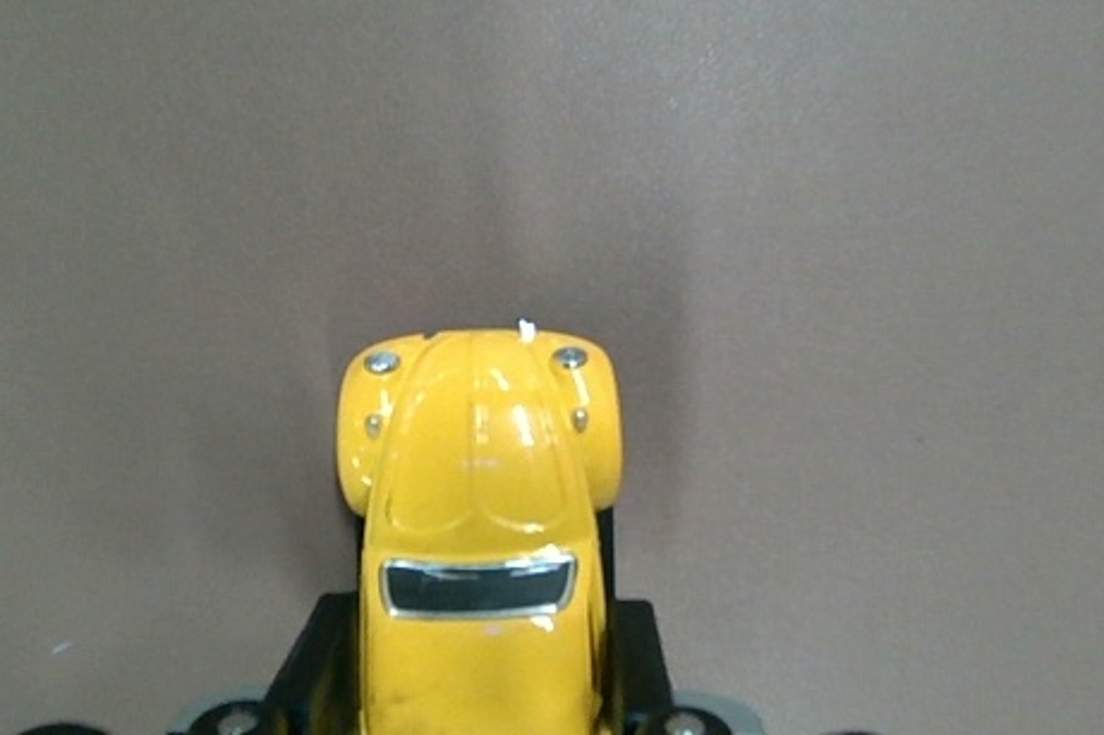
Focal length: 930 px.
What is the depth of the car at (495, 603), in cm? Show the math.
Real size ~ 3.6 cm
Edges: (360, 603), (607, 603)
Apparent size = 607 - 360 = 247 px
Distance = focal length * real size / apparent size = 930 * 3.6 / 247 = 13.6 cm
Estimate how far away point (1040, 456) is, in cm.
17.1
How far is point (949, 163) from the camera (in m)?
0.169
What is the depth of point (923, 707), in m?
0.172
